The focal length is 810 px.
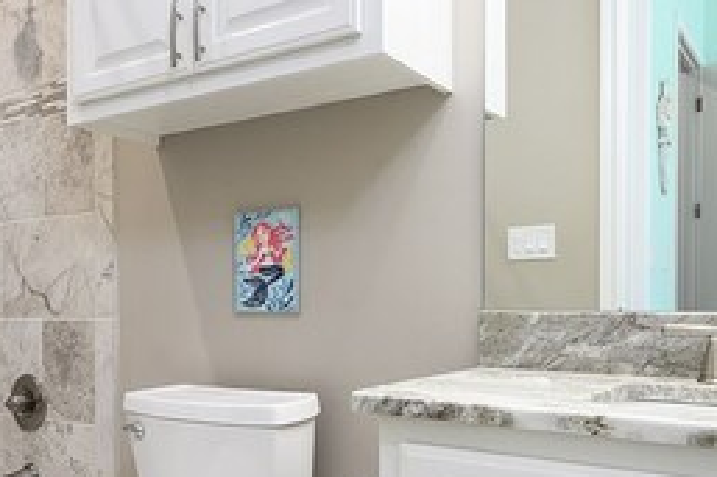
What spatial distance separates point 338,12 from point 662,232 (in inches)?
26.9

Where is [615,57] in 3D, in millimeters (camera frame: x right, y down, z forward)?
(447, -317, 1644)

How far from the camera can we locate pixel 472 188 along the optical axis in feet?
5.54

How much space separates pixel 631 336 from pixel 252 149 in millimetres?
924

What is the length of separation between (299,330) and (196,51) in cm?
65

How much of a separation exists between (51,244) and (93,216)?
18cm

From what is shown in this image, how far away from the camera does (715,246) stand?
4.92 feet

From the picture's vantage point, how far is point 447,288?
1686mm

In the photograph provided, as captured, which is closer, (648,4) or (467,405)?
(467,405)

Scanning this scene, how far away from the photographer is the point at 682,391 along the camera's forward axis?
52.9 inches

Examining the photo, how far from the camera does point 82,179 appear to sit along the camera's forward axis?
7.26 feet

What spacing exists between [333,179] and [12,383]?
3.95 ft

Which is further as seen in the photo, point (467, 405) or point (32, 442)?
point (32, 442)

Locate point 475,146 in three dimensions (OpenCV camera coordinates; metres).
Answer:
(0.21, -0.17, 1.70)

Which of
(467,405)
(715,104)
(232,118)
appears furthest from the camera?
(232,118)

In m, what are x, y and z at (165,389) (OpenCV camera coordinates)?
(-0.45, 0.35, 1.81)

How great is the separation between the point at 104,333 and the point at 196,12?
3.07ft

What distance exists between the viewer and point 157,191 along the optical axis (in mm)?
2070

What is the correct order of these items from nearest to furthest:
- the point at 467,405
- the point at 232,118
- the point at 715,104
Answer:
the point at 467,405, the point at 715,104, the point at 232,118

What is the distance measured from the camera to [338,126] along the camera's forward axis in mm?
1833

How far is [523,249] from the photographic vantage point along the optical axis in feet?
5.35

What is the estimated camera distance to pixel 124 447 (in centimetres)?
207

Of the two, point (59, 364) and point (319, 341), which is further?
point (59, 364)
